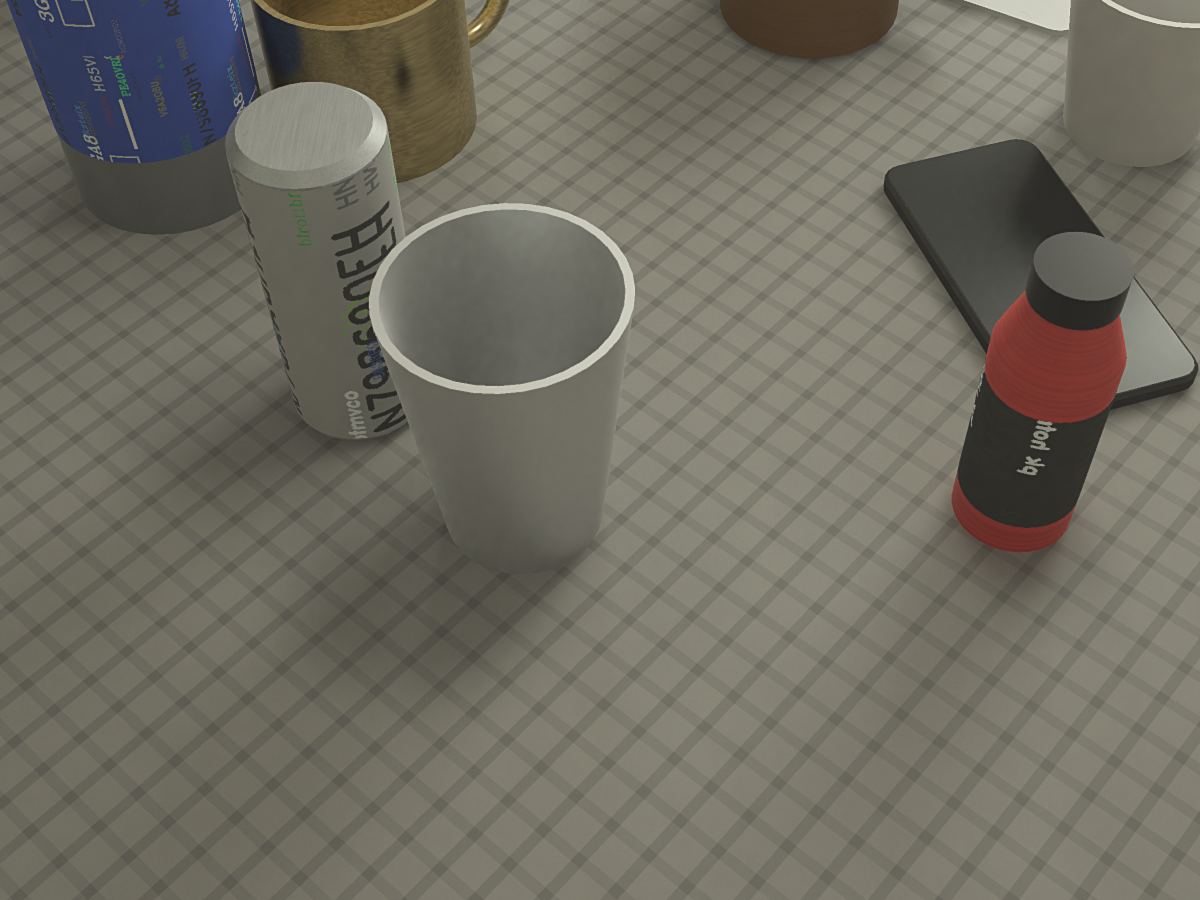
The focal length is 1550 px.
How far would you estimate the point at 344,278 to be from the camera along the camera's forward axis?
52.4 cm

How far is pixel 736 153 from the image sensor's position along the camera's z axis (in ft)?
2.275

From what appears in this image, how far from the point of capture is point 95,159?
64.1cm

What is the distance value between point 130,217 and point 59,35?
9.3cm

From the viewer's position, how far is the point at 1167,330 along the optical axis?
0.608 meters

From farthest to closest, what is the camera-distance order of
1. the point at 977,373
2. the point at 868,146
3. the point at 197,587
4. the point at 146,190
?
1. the point at 868,146
2. the point at 146,190
3. the point at 977,373
4. the point at 197,587

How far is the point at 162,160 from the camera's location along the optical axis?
639 mm

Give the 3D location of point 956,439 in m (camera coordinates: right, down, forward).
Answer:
(0.135, -0.004, 0.587)

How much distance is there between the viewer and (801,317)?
629 millimetres

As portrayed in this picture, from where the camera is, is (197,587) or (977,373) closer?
(197,587)

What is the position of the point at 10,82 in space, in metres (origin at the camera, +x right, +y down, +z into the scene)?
(-0.282, -0.176, 0.739)

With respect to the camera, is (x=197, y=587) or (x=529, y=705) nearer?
(x=529, y=705)

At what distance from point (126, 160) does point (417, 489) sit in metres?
0.194

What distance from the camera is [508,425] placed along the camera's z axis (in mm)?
472

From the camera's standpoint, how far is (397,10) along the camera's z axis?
0.715 meters

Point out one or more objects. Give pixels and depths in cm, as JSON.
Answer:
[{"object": "cup", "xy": [504, 330], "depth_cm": 54.4}]

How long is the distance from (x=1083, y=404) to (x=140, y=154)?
0.386 meters

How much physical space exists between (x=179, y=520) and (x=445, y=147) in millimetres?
216
